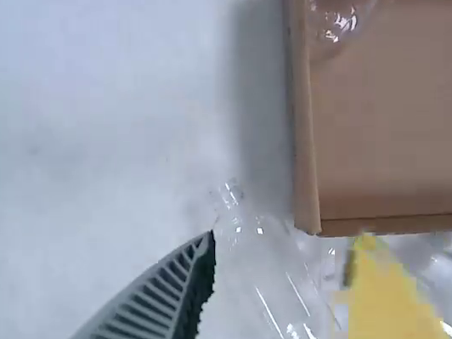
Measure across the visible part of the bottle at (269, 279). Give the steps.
Actual size ≈ 5.1 cm
Edge pixels: (226, 302), (303, 263)
Size in pixels = √((303 - 226)² + (302 - 263)²) = 86 px
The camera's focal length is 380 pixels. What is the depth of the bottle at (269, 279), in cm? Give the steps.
Distance from the camera = focal length · actual size / size in pixels = 380 · 5.1 / 86 = 22.5 cm
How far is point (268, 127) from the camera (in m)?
0.23
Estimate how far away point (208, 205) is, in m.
0.23
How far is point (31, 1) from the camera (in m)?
0.23
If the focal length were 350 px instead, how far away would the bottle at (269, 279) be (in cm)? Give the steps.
Distance from the camera = focal length · actual size / size in pixels = 350 · 5.1 / 86 = 20.8 cm
